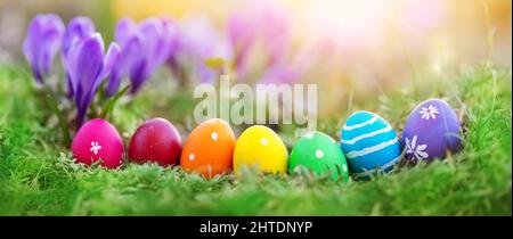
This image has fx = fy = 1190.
**So how far away from us is the purple egg with white flowers near [431, 131] in this picture?**
96.1 cm

**Determine the distance from point [343, 157] to the purple egg with white flowers near [431, 131].**
7.4 cm

**How far is the orange egg near [209, 149] from where the picture was taken?**
98.7 cm

**camera to the red egg near [155, 143] distance pls**
101.2 cm

**Quick one: depth of the yellow egg near [260, 150]?**
96.6 cm

